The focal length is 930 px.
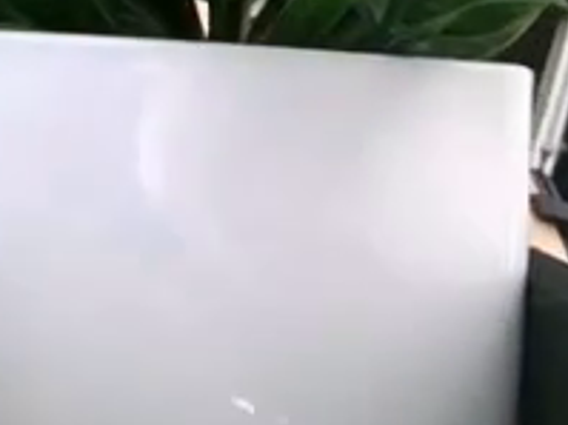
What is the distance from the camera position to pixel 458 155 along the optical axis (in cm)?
8.5

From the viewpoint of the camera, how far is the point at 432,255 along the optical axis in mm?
85

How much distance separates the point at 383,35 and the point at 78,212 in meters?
0.037

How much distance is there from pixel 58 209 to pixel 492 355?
43 mm

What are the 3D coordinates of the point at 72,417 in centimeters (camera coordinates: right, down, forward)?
(-1.8, 1.7, 7.8)

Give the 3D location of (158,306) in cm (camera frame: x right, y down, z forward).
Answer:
(-1.1, 0.8, 7.8)

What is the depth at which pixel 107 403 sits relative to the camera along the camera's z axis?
0.078 m

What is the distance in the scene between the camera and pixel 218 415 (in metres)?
0.080

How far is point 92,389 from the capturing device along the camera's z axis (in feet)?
0.255

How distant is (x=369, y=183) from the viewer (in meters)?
0.081

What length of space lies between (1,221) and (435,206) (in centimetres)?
3.8

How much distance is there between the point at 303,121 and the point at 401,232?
13 millimetres

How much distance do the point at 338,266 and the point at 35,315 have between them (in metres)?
0.026

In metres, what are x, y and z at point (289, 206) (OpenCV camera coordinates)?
(0.000, -0.001, 0.079)

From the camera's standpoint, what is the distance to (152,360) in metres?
0.078

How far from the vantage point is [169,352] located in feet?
0.257

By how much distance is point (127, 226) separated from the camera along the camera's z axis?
7.6 cm
